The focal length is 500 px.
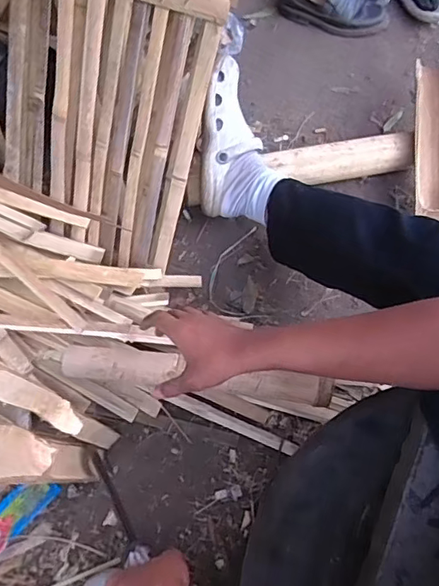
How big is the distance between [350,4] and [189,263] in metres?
0.763

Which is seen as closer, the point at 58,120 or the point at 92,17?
the point at 92,17

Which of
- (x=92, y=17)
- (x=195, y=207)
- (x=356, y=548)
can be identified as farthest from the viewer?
(x=195, y=207)

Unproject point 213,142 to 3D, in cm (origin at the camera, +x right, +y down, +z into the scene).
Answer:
(-0.8, -25.7, 85.8)

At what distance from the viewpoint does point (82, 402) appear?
0.840 m

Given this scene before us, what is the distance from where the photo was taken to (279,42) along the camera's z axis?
47.41 inches

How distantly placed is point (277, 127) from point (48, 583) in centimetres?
93.3

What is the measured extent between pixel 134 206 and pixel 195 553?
0.541 m

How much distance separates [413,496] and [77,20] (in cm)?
74.8

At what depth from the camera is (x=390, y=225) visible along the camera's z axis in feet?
2.088

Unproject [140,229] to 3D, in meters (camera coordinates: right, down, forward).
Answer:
(-0.130, -0.107, 0.864)

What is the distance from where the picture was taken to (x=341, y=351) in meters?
0.506

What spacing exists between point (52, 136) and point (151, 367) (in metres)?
0.393

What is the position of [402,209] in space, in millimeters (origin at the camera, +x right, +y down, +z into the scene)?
(391, -178, 1025)

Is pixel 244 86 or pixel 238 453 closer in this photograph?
pixel 238 453

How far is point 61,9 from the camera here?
0.724m

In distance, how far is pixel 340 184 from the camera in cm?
103.7

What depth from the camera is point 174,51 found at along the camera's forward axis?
71.3 centimetres

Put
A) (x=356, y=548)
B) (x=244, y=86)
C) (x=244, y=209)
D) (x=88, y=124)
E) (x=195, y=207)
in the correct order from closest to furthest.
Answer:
(x=356, y=548)
(x=88, y=124)
(x=244, y=209)
(x=195, y=207)
(x=244, y=86)

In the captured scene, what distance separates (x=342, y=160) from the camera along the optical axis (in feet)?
3.206

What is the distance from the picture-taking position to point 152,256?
89.8cm

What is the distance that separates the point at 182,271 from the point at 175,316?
34.0cm

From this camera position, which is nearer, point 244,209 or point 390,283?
point 390,283
